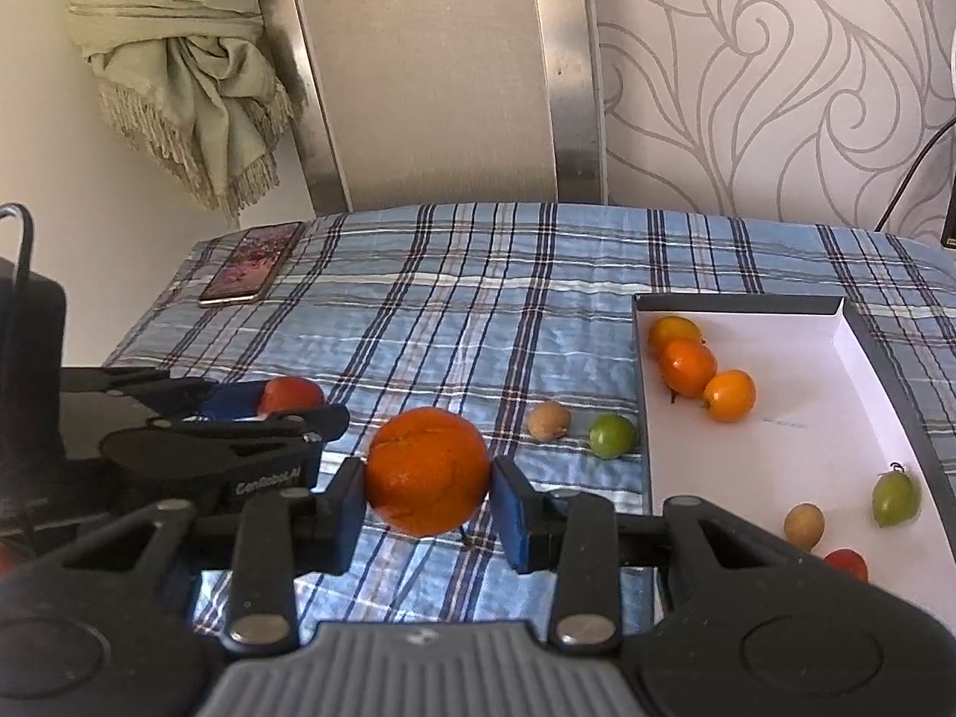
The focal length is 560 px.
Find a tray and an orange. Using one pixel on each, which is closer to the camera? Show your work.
Tray: pixel (895, 389), depth ≈ 25.0 cm
Orange: pixel (427, 470), depth ≈ 12.7 cm
Comparison: 12.7 < 25.0
Closer: orange
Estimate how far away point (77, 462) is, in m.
0.140
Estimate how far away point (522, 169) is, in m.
0.633
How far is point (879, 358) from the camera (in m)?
0.273
